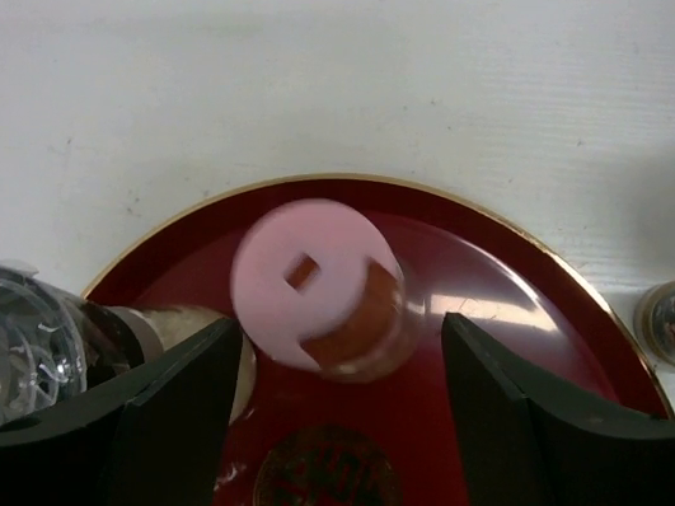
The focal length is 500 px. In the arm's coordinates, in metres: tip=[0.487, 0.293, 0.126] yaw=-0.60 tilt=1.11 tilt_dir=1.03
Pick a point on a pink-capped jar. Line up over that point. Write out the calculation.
Pink-capped jar: pixel (322, 293)
Going straight down, the gripper lands at: (340, 327)
Offset right in the picture ≈ -0.002 m
Offset up in the picture ≈ 0.007 m
Picture right, in the arm's axes = (cos(yaw), sin(yaw)) = (cos(-0.60), sin(-0.60)) = (0.825, -0.565)
Picture up, in the arm's axes = (-sin(yaw), cos(yaw)) = (0.565, 0.825)
Move = offset right · picture right + offset up · picture up = -0.002 · (0.825, -0.565) + 0.007 · (0.565, 0.825) = (0.002, 0.007) m
Target = tip + move = (0.487, 0.293) + (0.002, 0.007) = (0.489, 0.300) m
Length of the move = √(0.002² + 0.007²) = 0.007 m
Already lined up (within 0.02 m)? 0.007 < 0.02, so yes
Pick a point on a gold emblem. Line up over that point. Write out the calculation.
Gold emblem: pixel (327, 487)
Going straight down, the gripper lands at: (340, 327)
Offset right in the picture ≈ -0.024 m
Offset up in the picture ≈ -0.064 m
Picture right, in the arm's axes = (cos(yaw), sin(yaw)) = (cos(-0.60), sin(-0.60)) = (0.825, -0.565)
Picture up, in the arm's axes = (-sin(yaw), cos(yaw)) = (0.565, 0.825)
Move = offset right · picture right + offset up · picture up = -0.024 · (0.825, -0.565) + (-0.064) · (0.565, 0.825) = (-0.056, -0.039) m
Target = tip + move = (0.487, 0.293) + (-0.056, -0.039) = (0.431, 0.254) m
Length of the move = √((-0.056)² + (-0.039)²) = 0.068 m
Already lined up (within 0.02 m)? 0.068 ≥ 0.02, so no
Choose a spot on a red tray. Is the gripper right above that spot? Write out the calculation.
Red tray: pixel (479, 267)
Going straight down, the gripper lands at: (340, 327)
Offset right in the picture ≈ 0.051 m
Offset up in the picture ≈ 0.036 m
Picture right, in the arm's axes = (cos(yaw), sin(yaw)) = (cos(-0.60), sin(-0.60)) = (0.825, -0.565)
Picture up, in the arm's axes = (-sin(yaw), cos(yaw)) = (0.565, 0.825)
Move = offset right · picture right + offset up · picture up = 0.051 · (0.825, -0.565) + 0.036 · (0.565, 0.825) = (0.062, 0.001) m
Target = tip + move = (0.487, 0.293) + (0.062, 0.001) = (0.549, 0.294) m
Length of the move = √(0.062² + 0.001²) = 0.062 m
Lined up (within 0.02 m)? 0.062 ≥ 0.02, so no
